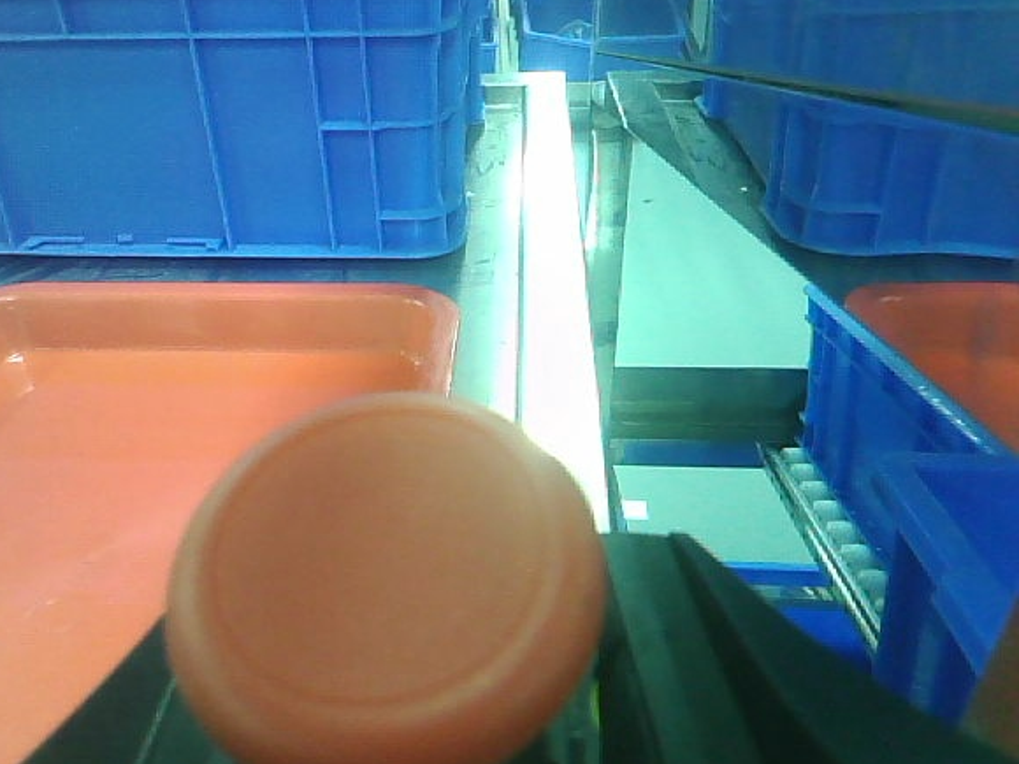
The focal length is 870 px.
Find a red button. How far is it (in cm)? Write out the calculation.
Position in the image: (389, 594)
Edge pixels: (232, 754), (539, 448)
Size in the image = √((539 - 232)² + (754 - 448)²) = 433 px
Real size ≈ 3.9 cm
Distance = focal length × real size / size in the image = 870 × 3.9 / 433 = 7.8 cm
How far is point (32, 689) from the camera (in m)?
0.28
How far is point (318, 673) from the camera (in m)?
0.07
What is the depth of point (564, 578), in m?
0.08
